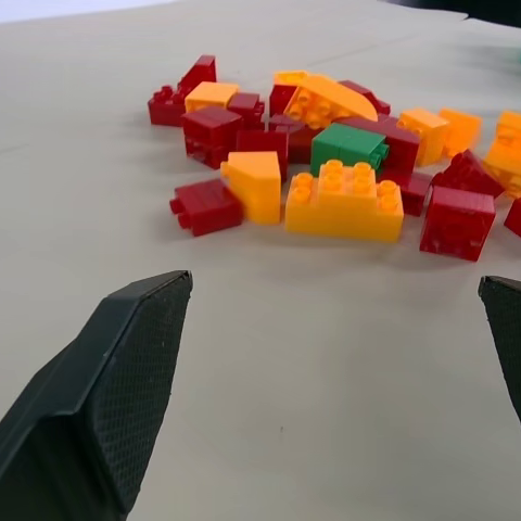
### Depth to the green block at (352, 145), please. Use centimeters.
24.8 cm

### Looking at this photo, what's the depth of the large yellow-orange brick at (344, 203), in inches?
8.6 in

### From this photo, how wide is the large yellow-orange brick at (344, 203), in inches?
1.5 in

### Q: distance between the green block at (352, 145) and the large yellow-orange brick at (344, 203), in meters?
0.048 m

